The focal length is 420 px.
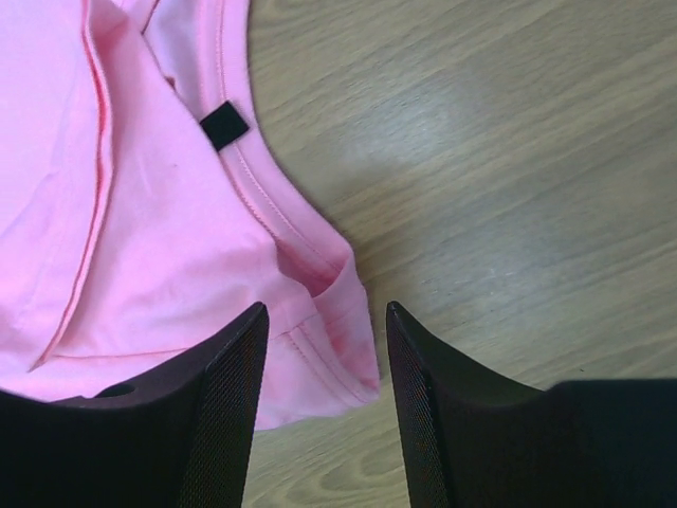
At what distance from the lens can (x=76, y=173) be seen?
0.189m

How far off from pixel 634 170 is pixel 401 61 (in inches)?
4.34

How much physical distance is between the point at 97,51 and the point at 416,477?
0.659 feet

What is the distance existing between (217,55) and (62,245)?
11.5 cm

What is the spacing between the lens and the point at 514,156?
0.588ft

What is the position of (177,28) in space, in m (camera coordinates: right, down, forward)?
(-0.072, -0.101, 0.181)

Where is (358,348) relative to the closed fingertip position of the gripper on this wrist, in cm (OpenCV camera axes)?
(1.4, 2.3, 4.4)

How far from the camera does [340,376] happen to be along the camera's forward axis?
186mm

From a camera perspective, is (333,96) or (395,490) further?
(395,490)

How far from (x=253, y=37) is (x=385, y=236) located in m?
0.105

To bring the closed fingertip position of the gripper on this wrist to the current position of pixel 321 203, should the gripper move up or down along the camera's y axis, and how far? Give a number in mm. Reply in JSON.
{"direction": "up", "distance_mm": 44}

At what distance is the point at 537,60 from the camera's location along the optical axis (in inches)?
6.77

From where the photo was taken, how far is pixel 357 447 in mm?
210

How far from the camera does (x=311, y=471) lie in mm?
215

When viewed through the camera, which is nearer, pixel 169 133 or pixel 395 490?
pixel 169 133

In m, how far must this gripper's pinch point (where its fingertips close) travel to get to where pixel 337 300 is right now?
0.038

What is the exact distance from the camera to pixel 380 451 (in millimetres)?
210

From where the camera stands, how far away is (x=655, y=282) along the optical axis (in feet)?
0.602

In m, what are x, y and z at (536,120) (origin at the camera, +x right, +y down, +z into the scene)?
(0.083, -0.058, 0.176)

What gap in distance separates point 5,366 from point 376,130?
21.3 centimetres

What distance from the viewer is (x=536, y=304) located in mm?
190

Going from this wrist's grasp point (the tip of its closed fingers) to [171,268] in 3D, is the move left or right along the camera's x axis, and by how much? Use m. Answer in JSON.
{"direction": "left", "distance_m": 0.074}

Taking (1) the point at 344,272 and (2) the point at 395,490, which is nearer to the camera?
(1) the point at 344,272

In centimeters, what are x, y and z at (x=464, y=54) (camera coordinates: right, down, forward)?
(5.2, -8.5, 17.4)

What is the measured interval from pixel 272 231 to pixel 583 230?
0.139 m
